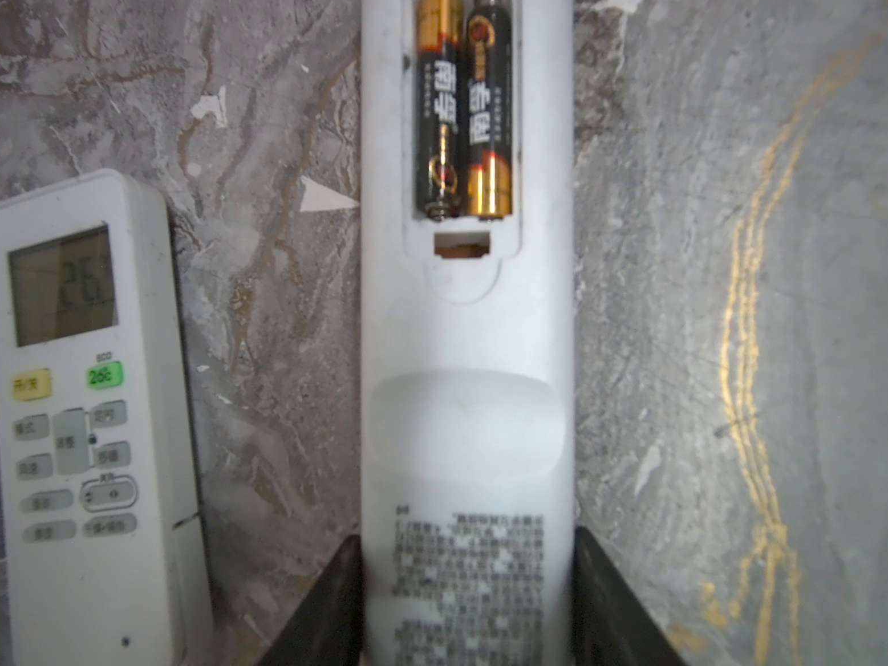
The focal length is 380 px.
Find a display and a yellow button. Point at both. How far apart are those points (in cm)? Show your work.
Display: at (63, 284), depth ≈ 11.0 cm
Yellow button: at (29, 382), depth ≈ 10.9 cm
Offset across the image ≈ 2.7 cm
Depth offset = 11.0 − 10.9 = 0.1 cm
Total distance = √(offset across the image² + depth offset²) = √(2.7² + 0.1²) = 2.7 cm
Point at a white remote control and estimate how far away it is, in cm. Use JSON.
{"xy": [109, 588], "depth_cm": 10.3}
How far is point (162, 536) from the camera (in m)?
0.101
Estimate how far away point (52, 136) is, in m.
0.133
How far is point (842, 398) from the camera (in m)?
0.087
